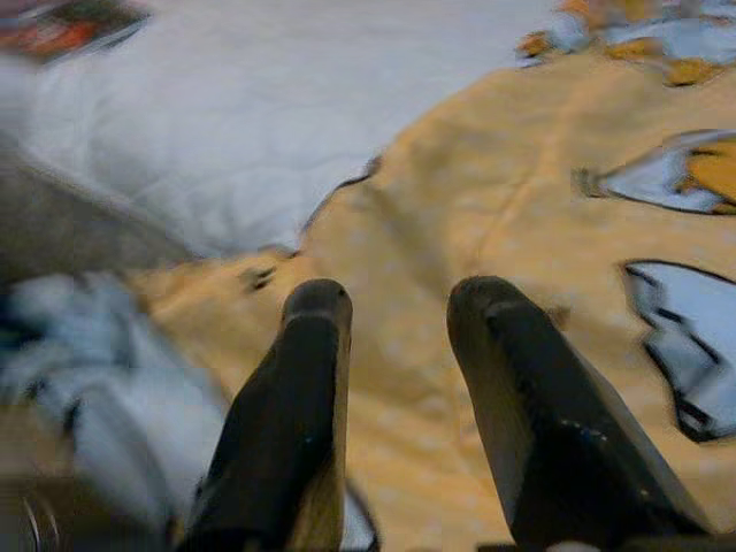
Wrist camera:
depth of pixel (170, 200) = 0.46 m
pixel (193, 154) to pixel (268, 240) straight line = 0.14 m
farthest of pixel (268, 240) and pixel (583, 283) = pixel (268, 240)
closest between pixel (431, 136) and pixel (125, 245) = pixel (431, 136)
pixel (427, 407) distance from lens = 0.30 m
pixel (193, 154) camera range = 0.47 m
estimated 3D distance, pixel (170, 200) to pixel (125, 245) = 0.11 m
